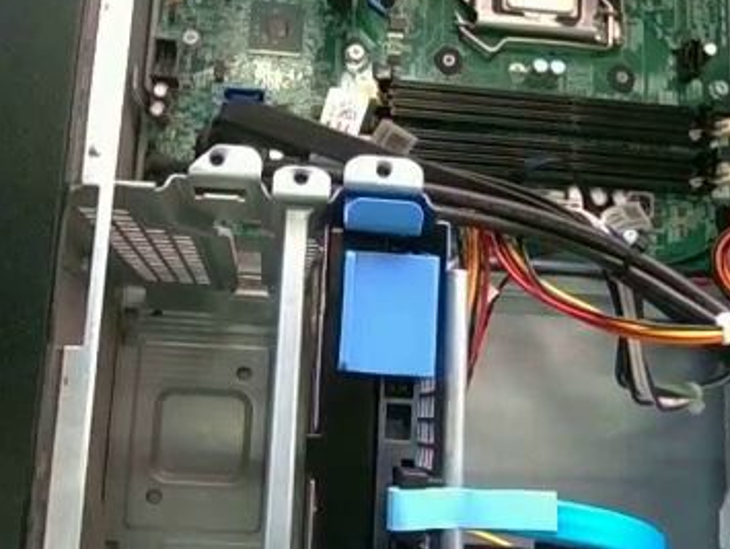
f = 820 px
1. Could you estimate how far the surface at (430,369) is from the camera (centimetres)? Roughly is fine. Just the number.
17
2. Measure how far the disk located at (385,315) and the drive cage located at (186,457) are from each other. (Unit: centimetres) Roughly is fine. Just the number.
17
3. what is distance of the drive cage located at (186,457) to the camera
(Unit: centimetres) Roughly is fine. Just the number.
31
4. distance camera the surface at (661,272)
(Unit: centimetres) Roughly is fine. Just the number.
26
